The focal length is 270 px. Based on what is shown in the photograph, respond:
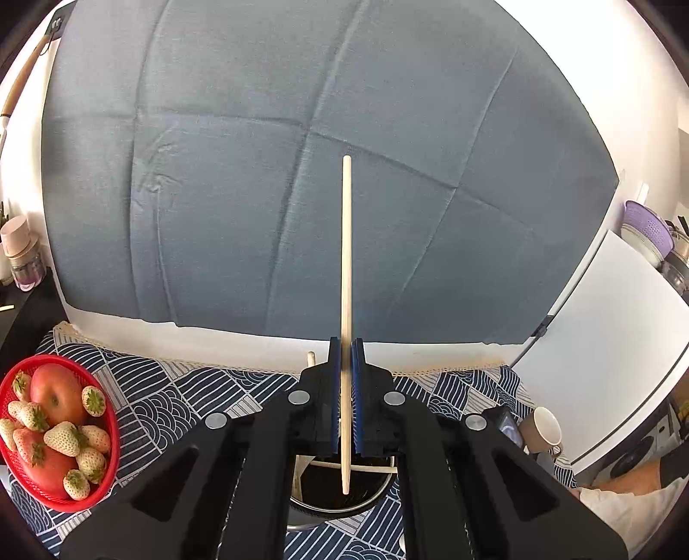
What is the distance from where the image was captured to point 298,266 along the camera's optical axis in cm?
33.9

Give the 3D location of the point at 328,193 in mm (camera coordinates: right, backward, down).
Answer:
(-17, -288, -97)

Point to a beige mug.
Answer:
(543, 433)

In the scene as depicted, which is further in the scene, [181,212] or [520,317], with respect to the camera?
[520,317]

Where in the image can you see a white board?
[612, 345]

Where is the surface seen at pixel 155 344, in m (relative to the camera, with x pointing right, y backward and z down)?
(-0.288, -0.323, 0.098)

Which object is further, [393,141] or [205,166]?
[393,141]

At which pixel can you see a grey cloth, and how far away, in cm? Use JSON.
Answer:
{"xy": [323, 172], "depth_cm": 27.2}

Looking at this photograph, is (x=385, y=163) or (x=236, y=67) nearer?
(x=236, y=67)

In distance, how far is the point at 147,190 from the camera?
22.8 cm

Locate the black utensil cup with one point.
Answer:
[343, 499]

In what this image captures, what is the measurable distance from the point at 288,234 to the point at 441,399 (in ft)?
1.253

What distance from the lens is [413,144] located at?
27.3cm

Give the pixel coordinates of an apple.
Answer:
(53,474)

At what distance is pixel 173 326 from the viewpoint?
1.143 feet

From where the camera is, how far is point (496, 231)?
1.259 feet

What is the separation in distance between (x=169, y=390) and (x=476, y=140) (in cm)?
52.0

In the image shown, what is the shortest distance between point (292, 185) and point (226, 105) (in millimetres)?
115

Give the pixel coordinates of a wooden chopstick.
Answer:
[346, 259]

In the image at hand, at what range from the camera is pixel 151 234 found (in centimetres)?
25.9

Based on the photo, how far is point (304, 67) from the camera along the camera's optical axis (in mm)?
199

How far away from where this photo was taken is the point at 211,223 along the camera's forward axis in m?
0.275

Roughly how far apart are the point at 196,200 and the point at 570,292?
99.3 cm
